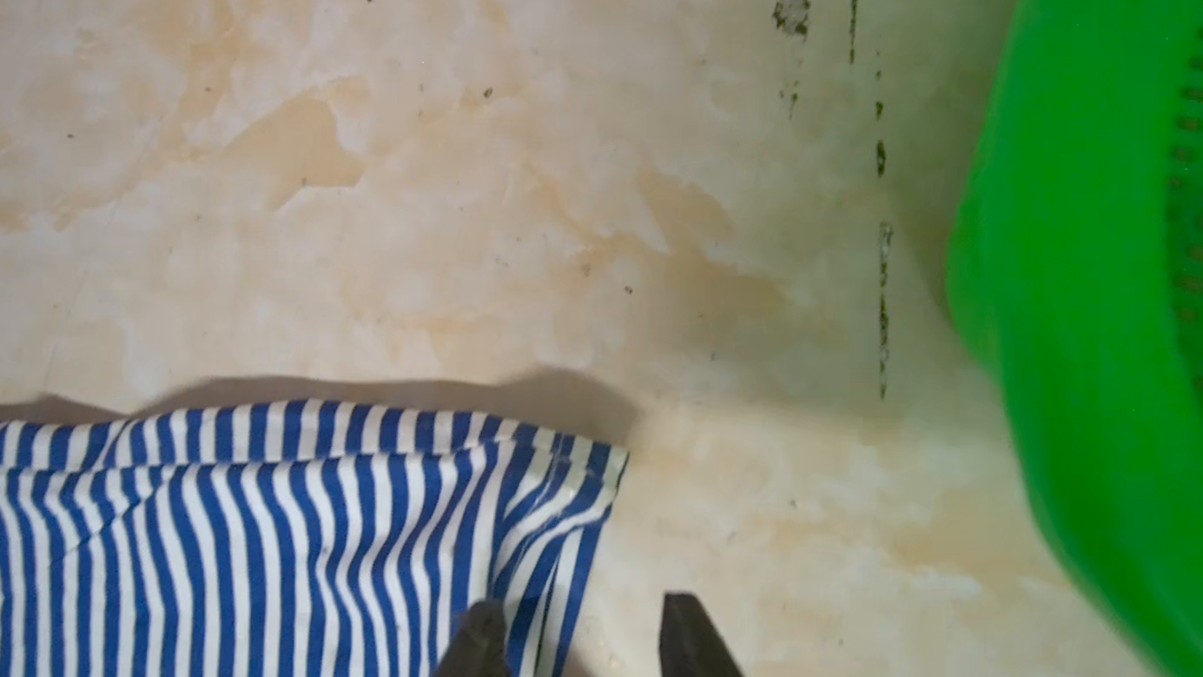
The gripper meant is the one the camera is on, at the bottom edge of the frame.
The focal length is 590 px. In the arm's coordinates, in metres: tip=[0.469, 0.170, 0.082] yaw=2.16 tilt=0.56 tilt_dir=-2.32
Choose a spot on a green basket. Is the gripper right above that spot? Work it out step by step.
Green basket: pixel (1193, 169)
Where the gripper would land: (606, 534)
Offset right in the picture ≈ 0.139 m
Offset up in the picture ≈ 0.085 m
Picture right, in the arm's axes = (cos(yaw), sin(yaw)) = (cos(2.16), sin(2.16)) = (-0.556, 0.831)
Picture up, in the arm's axes = (-sin(yaw), cos(yaw)) = (-0.831, -0.556)
Move = offset right · picture right + offset up · picture up = 0.139 · (-0.556, 0.831) + 0.085 · (-0.831, -0.556) = (-0.148, 0.068) m
Target = tip + move = (0.469, 0.170) + (-0.148, 0.068) = (0.321, 0.238) m
Length of the move = √((-0.148)² + 0.068²) = 0.163 m
Lined up (within 0.02 m)? 0.163 ≥ 0.02, so no
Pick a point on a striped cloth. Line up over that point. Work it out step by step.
Striped cloth: pixel (98, 633)
Where the gripper would land: (606, 534)
Offset right in the picture ≈ -0.155 m
Offset up in the picture ≈ -0.031 m
Picture right, in the arm's axes = (cos(yaw), sin(yaw)) = (cos(2.16), sin(2.16)) = (-0.556, 0.831)
Picture up, in the arm's axes = (-sin(yaw), cos(yaw)) = (-0.831, -0.556)
Move = offset right · picture right + offset up · picture up = -0.155 · (-0.556, 0.831) + (-0.031) · (-0.831, -0.556) = (0.112, -0.112) m
Target = tip + move = (0.469, 0.170) + (0.112, -0.112) = (0.581, 0.058) m
Length of the move = √(0.112² + (-0.112)²) = 0.158 m
Lined up before moving (within 0.02 m)? 0.158 ≥ 0.02, so no
